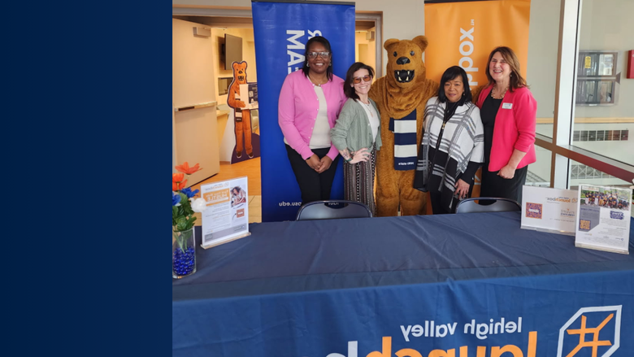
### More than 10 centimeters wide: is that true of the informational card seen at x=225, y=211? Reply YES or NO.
YES.

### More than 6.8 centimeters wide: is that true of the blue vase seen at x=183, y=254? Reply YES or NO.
YES.

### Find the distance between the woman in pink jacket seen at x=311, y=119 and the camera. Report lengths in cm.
Approx. 391.2 centimeters.

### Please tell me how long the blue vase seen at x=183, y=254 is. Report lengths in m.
Approx. 0.176 meters.

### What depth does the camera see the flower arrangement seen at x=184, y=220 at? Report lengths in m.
Approx. 2.301 meters.

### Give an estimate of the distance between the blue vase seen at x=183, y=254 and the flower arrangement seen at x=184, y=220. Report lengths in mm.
Approx. 126 millimeters.

